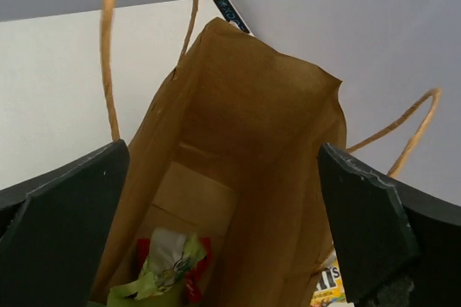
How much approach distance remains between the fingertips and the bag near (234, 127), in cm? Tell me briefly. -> The along-axis distance from the fingertips to the bag near (234, 127) works out to 13.8 cm.
